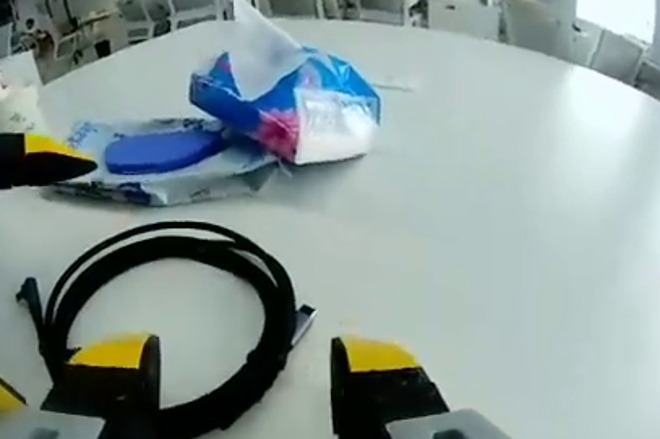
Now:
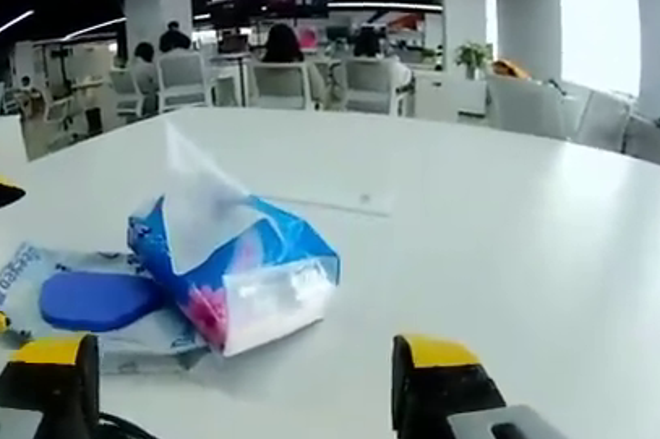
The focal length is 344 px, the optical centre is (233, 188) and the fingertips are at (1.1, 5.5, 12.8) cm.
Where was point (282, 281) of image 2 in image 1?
[337, 107]
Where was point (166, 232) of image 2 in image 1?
[232, 74]
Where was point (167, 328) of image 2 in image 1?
[234, 159]
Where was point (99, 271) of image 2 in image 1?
[158, 132]
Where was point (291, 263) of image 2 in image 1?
[343, 94]
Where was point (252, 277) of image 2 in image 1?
[315, 95]
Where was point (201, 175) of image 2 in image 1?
[260, 27]
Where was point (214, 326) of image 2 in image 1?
[285, 136]
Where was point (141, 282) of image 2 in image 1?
[202, 134]
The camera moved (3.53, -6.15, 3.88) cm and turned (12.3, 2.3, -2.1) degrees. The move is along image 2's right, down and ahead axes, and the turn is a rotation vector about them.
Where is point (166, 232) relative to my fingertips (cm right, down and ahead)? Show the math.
In image 1: (232, 74)
Lens distortion: small
Corrected for the turn = (232, 74) rotated by (-12.3, -2.3, 2.1) degrees = (221, 151)
Shift in y = 151 − 232 = -81 px
Pixels from centre = 151 − 188 = -37 px
Depth = (focal length × move down − pixels from centre × move ahead) / shift = (344 × (-6.15) − (-37) × 3.88) / (-81) = (-2115.6 − (-143.56)) / (-81) = -1972.04 / (-81) = 24.3 cm
Right of the camera = (x − centre x) × depth / focal length = (166 − 233) × 24.3 / 344 = -4.7 cm
Down from the camera = (y − centre y) × depth / focal length = (232 − 188) × 24.3 / 344 = 3.1 cm
Offset = (right, down, depth) − fingertips = (-4.7, 3.1, 24.3) − (1.1, 5.5, 12.8) = (-5.8, -2.4, 11.5) cm
If I closed now, would that point be between the fingertips? no
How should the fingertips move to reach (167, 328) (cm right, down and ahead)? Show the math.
In image 1: (234, 159)
Lens distortion: too large to triangulate
Depth by eye ≈ 21.6 cm
Right of the camera ≈ -4.4 cm
Down from the camera ≈ 9.4 cm
Offset = (right, down, depth) − fingertips = (-4.4, 9.4, 21.6) − (1.1, 5.5, 12.8) = (-5.5, 3.9, 8.8) cm
If I closed now, would that point be between the fingertips? no
